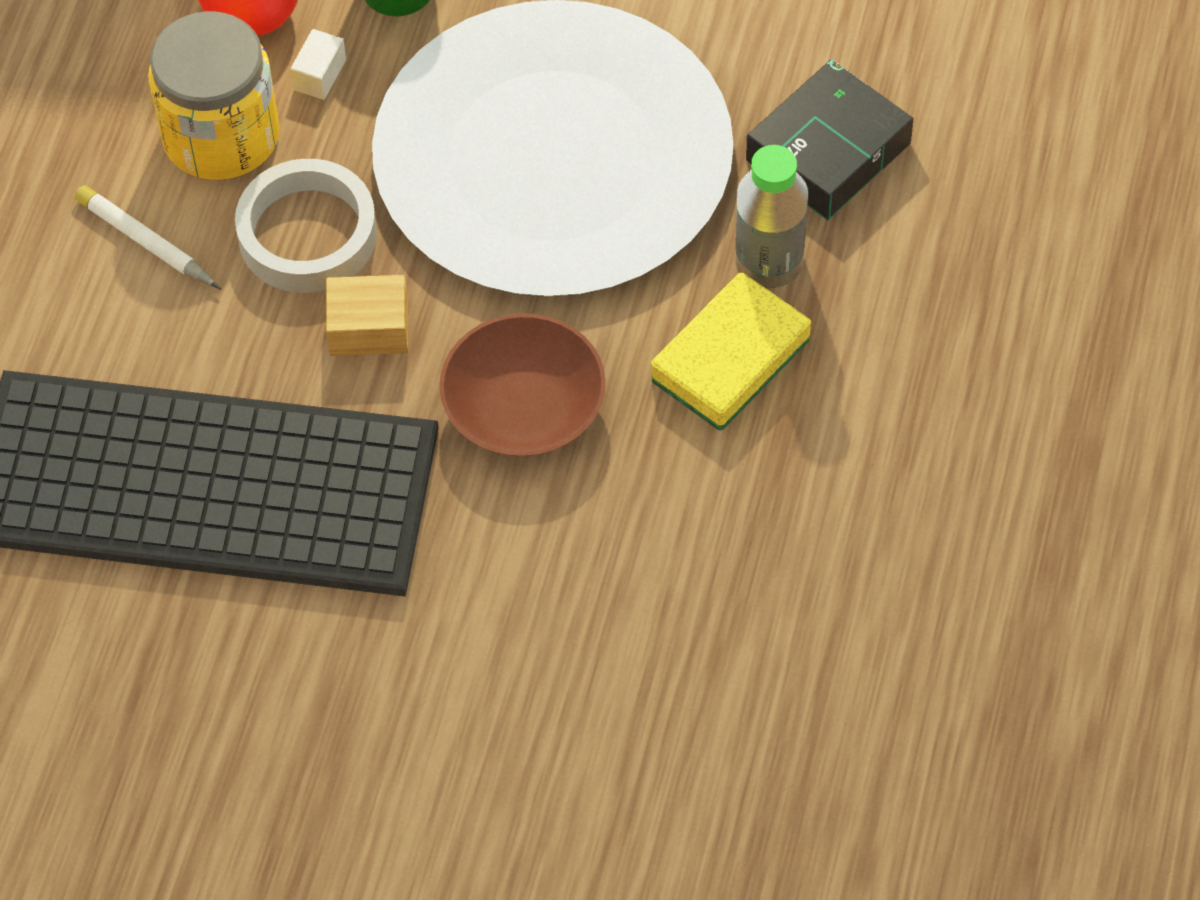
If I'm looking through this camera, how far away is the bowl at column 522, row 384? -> 2.3 meters
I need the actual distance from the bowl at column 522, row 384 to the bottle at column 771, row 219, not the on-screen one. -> 0.2 meters
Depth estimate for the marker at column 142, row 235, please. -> 2.3 meters
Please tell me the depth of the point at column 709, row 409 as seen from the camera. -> 2.2 meters
